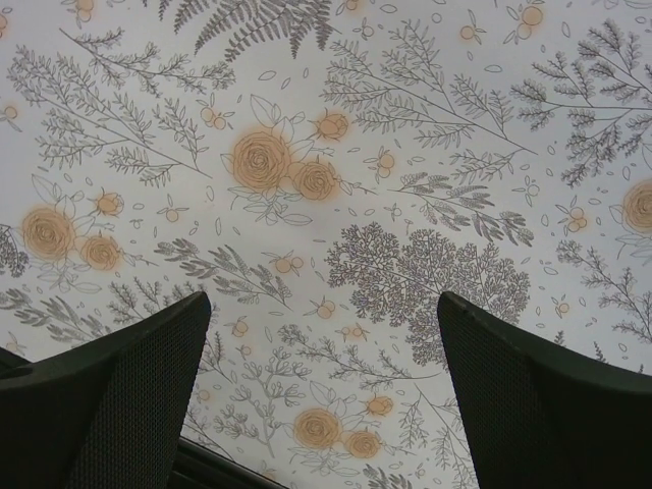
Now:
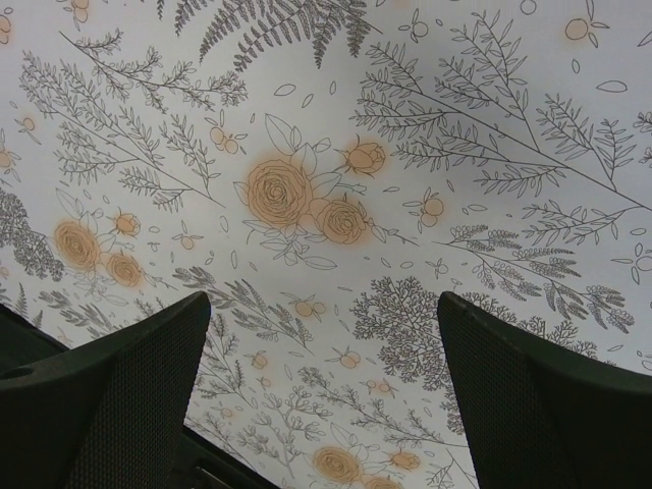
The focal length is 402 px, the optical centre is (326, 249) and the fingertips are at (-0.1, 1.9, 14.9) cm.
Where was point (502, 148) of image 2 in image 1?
[431, 113]
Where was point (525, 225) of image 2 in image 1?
[452, 170]
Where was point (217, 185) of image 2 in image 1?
[205, 158]
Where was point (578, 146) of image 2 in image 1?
[479, 109]
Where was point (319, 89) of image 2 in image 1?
[295, 74]
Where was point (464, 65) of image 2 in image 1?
[399, 55]
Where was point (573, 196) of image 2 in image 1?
[480, 144]
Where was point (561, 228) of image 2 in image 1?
[477, 169]
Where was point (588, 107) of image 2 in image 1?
[481, 82]
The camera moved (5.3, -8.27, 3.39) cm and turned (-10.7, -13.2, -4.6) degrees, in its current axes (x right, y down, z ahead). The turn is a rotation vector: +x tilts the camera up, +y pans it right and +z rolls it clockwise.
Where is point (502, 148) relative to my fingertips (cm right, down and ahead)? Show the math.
Same point in image 1: (431, 113)
Lens distortion: small
Corrected for the turn = (431, 113) rotated by (10.7, 13.2, 4.6) degrees = (571, 18)
Shift in y = 18 - 148 = -130 px
Pixels from centre = 18 - 249 = -231 px
Depth = (focal length * move down - pixels from centre * move ahead) / shift = (402 * (-8.27) - (-231) * 3.39) / (-130) = (-3324.54 - (-783.09)) / (-130) = -2541.45 / (-130) = 19.5 cm
Right of the camera = (x - centre x) * depth / focal length = (502 - 326) * 19.5 / 402 = 8.5 cm
Down from the camera = (y - centre y) * depth / focal length = (148 - 249) * 19.5 / 402 = -4.9 cm
Offset = (right, down, depth) - fingertips = (8.5, -4.9, 19.5) - (-0.1, 1.9, 14.9) = (8.6, -6.8, 4.6) cm
Between the fingers? no
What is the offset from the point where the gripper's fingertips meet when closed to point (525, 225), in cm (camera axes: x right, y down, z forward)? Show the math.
Same point in image 1: (452, 170)
Lens distortion: small
Corrected for the turn = (452, 170) rotated by (10.7, 13.2, 4.6) degrees = (586, 90)
Shift in y = 90 - 225 = -135 px
Pixels from centre = 90 - 249 = -159 px
Depth = (focal length * move down - pixels from centre * move ahead) / shift = (402 * (-8.27) - (-159) * 3.39) / (-135) = (-3324.54 - (-539.01)) / (-135) = -2785.53 / (-135) = 20.6 cm
Right of the camera = (x - centre x) * depth / focal length = (525 - 326) * 20.6 / 402 = 10.2 cm
Down from the camera = (y - centre y) * depth / focal length = (225 - 249) * 20.6 / 402 = -1.2 cm
Offset = (right, down, depth) - fingertips = (10.2, -1.2, 20.6) - (-0.1, 1.9, 14.9) = (10.3, -3.1, 5.7) cm
Between the fingers? no
